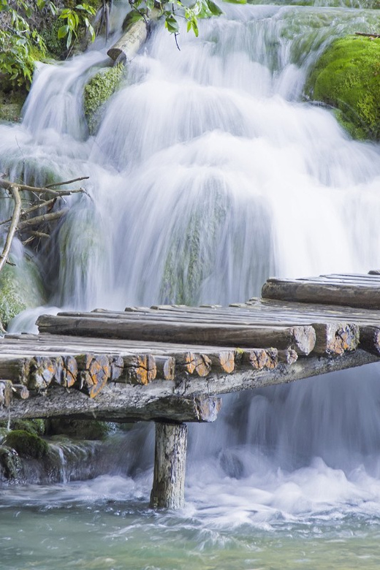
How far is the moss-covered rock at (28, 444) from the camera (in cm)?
1198.4
